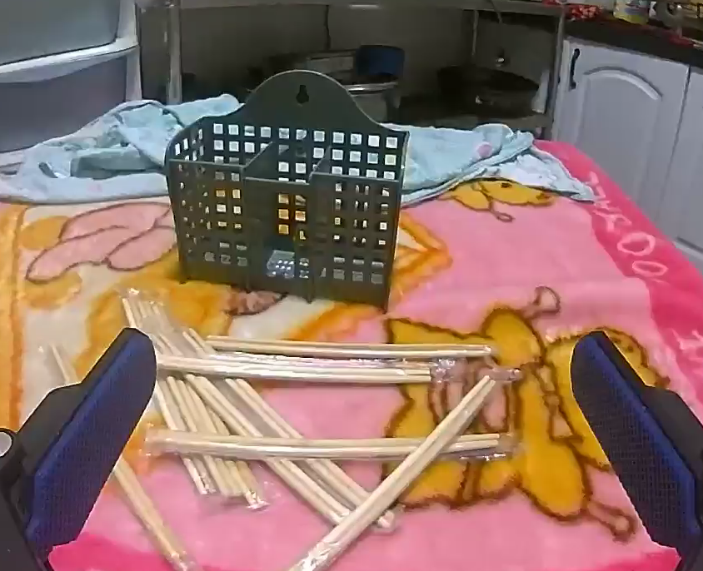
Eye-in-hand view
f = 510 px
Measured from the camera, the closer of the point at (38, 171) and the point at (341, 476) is the point at (341, 476).
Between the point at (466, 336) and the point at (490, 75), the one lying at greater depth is the point at (490, 75).
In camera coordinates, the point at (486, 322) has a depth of 0.380 metres.
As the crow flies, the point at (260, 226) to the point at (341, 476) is 0.195 metres.
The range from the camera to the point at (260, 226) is 0.375 metres.
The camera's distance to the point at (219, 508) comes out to 0.242 metres.
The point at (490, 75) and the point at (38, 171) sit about 1.361 metres from each other.
